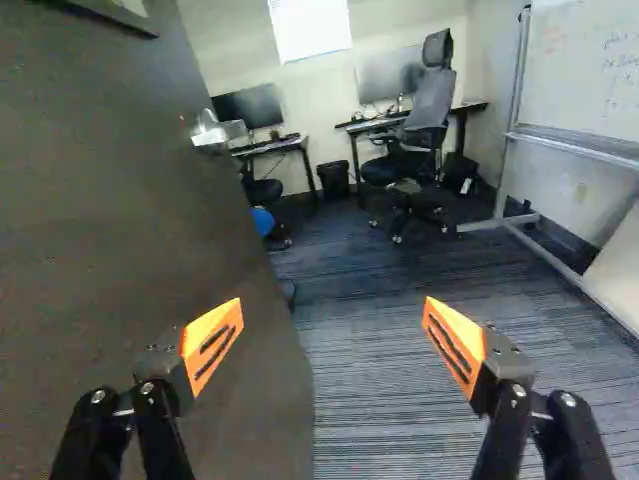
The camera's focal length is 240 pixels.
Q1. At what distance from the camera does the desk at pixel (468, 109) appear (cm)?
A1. 210.6

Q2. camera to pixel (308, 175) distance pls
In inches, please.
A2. 110.2

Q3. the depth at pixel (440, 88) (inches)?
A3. 58.3

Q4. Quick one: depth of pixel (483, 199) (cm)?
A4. 215.8

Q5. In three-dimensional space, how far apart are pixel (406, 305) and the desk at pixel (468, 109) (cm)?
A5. 194.4

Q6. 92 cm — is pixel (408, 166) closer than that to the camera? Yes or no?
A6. No.

